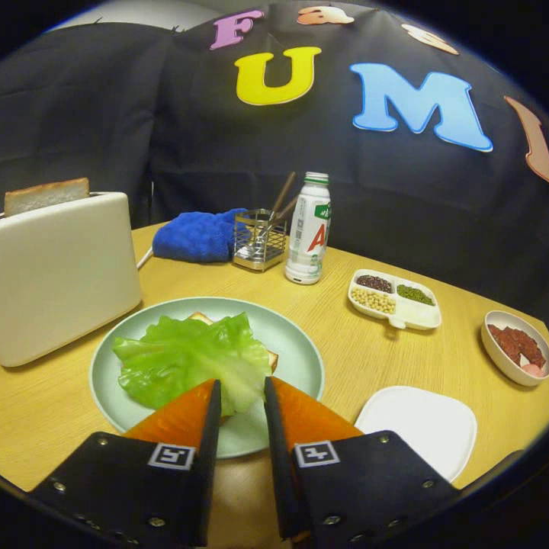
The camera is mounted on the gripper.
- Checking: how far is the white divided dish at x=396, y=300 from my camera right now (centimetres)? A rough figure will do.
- Depth: 34 centimetres.
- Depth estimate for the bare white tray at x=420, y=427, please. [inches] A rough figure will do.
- Roughly 6 inches from the viewpoint.
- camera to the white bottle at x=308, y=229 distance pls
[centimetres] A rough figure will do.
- Its depth is about 36 centimetres.
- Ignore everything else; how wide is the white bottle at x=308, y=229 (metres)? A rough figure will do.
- I'd put it at 0.06 metres.
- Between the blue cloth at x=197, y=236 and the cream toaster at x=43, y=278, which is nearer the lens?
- Pretty sure it's the cream toaster.
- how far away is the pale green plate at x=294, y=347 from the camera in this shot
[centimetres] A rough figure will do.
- About 24 centimetres.
